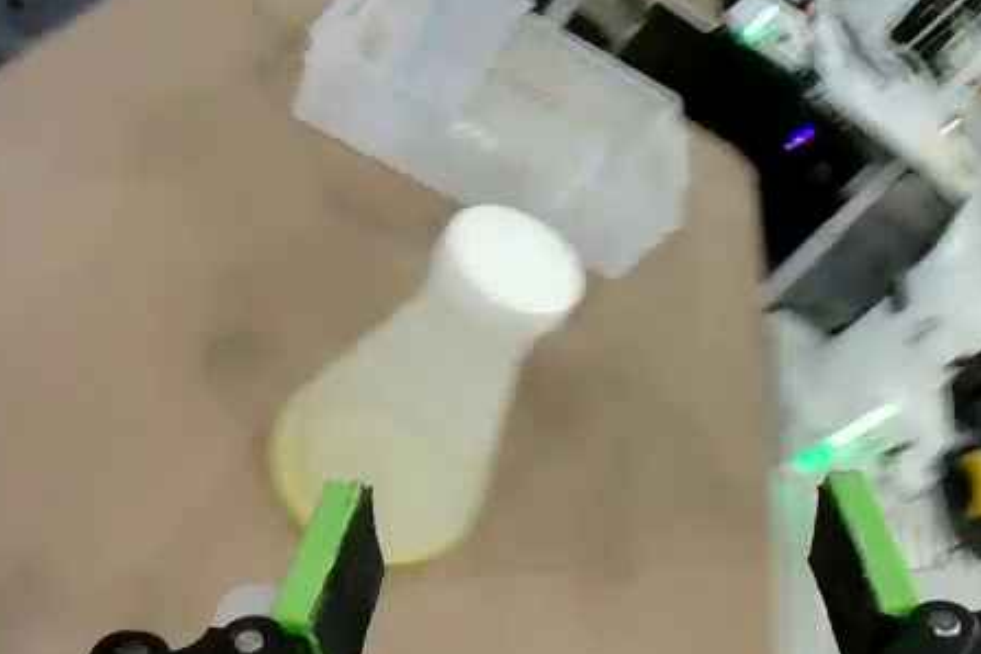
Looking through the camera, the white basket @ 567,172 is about 0.53 metres away.
